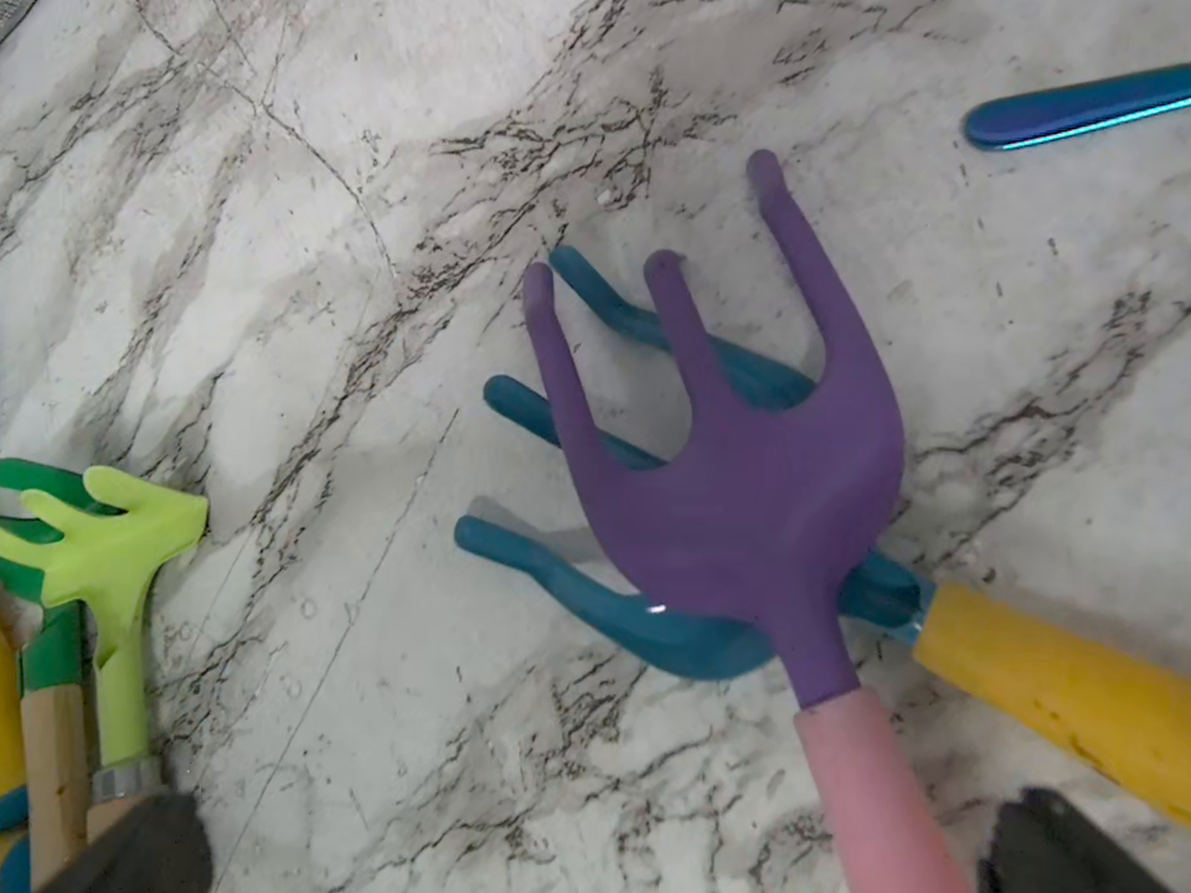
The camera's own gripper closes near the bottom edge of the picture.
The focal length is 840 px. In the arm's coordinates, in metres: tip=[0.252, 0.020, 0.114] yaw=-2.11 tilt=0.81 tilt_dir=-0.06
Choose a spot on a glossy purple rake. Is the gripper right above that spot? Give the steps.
Glossy purple rake: pixel (740, 535)
Spot straight below the gripper: (807, 725)
Gap right in the picture ≈ -0.006 m
Gap up in the picture ≈ 0.038 m
Picture right, in the arm's axes = (cos(yaw), sin(yaw)) = (cos(-2.11), sin(-2.11)) = (-0.513, -0.858)
Picture up, in the arm's axes = (-sin(yaw), cos(yaw)) = (0.858, -0.513)
Move = gap right * picture right + gap up * picture up = -0.006 * (-0.513, -0.858) + 0.038 * (0.858, -0.513) = (0.036, -0.014) m
Goal = tip + move = (0.252, 0.020) + (0.036, -0.014) = (0.288, 0.006) m
Length of the move = sqrt(0.036^2 + (-0.014)^2) = 0.039 m
Lined up (within 0.02 m)? 0.039 >= 0.02, so no
